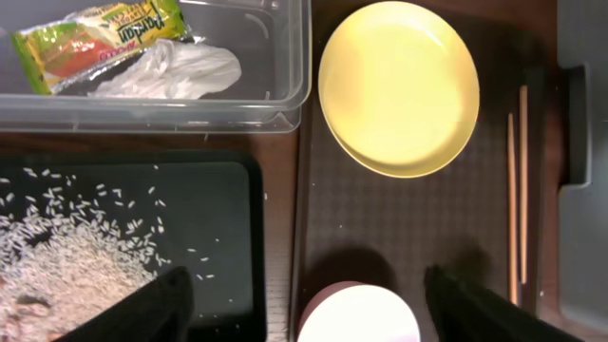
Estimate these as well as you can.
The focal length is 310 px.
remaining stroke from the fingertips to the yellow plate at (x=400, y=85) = 277 millimetres
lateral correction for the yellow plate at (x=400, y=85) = right 103 millimetres
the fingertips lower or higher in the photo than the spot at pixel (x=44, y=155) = lower
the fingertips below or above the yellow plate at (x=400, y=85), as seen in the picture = below
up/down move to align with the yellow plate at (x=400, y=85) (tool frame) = up 7 millimetres
